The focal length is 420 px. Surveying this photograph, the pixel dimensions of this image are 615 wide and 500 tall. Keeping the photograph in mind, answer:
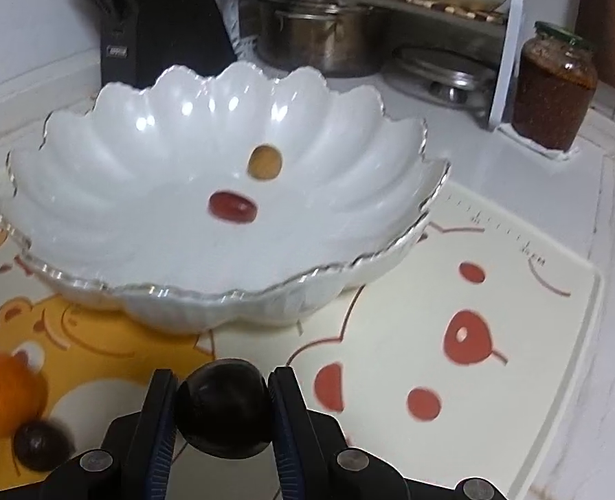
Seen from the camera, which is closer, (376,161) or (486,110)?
(376,161)

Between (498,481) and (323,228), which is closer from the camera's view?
(498,481)

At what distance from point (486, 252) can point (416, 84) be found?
364 millimetres

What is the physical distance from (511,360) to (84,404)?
0.243 m

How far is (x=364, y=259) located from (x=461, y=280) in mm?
122

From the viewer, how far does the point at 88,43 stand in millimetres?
458

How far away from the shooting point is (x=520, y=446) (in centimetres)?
18.9

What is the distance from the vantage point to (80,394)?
0.188 m

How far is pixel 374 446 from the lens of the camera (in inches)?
7.34

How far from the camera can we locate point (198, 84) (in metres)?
0.356

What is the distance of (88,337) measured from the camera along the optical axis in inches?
8.47

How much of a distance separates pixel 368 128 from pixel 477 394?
21.1 cm

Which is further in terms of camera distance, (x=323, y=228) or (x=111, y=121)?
(x=111, y=121)

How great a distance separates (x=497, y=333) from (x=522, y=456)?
0.081 m

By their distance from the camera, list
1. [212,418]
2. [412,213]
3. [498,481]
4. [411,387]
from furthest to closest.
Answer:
[412,213], [411,387], [498,481], [212,418]

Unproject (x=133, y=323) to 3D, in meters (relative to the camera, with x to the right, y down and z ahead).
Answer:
(-0.099, 0.042, 0.227)

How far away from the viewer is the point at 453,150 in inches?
16.81

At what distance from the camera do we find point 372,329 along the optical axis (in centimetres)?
24.1

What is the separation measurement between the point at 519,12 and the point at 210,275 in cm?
41.1

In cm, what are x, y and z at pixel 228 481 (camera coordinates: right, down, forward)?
(-3.2, 10.3, 16.7)

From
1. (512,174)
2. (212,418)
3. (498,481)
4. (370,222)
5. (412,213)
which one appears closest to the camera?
(212,418)

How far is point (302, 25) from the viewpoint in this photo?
0.506 meters

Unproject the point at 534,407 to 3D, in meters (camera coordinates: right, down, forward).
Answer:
(0.134, 0.085, 0.206)
